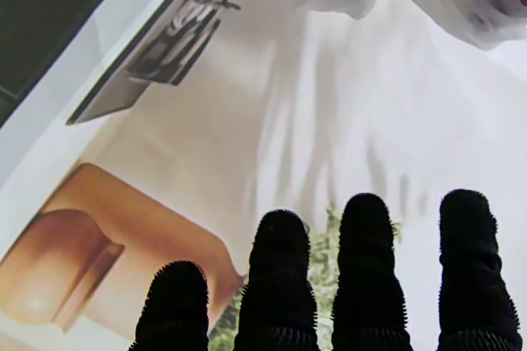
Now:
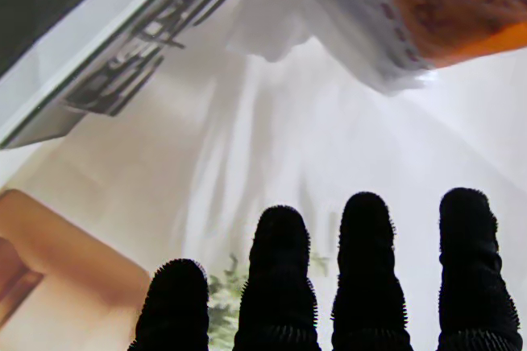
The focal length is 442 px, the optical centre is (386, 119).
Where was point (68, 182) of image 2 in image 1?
[139, 154]
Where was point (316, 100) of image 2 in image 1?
[379, 58]
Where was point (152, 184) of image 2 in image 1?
[220, 154]
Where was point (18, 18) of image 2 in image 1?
out of view
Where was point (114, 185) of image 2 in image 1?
[182, 156]
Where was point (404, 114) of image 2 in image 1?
[473, 70]
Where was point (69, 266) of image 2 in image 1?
[147, 237]
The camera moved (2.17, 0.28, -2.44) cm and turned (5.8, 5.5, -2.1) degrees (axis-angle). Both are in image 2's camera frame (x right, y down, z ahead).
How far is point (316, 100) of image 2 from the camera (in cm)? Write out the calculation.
Match in image 1: (379, 58)
Lens distortion: small
With the camera's turn undone = (379, 58) rotated by (-5.8, -5.5, 2.1) degrees = (338, 102)
Shift in x = 338 - 316 = 22 px
Pixels from centre = 338 - 386 = -48 px
Depth = (focal length · move right - pixels from centre · move ahead) / shift = (442 · 2.17 - (-48) · (-2.44)) / 22 = (959.14 - 117.12) / 22 = 842.02 / 22 = 38.3 cm
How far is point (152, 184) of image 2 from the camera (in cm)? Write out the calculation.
Match in image 1: (220, 154)
Lens distortion: small
With the camera's turn undone = (220, 154) rotated by (-5.8, -5.5, 2.1) degrees = (165, 195)
Shift in x = 165 - 152 = 13 px
Pixels from centre = 165 - 386 = -221 px
Depth = (focal length · move right - pixels from centre · move ahead) / shift = (442 · 2.17 - (-221) · (-2.44)) / 13 = (959.14 - 539.24) / 13 = 419.9 / 13 = 32.3 cm
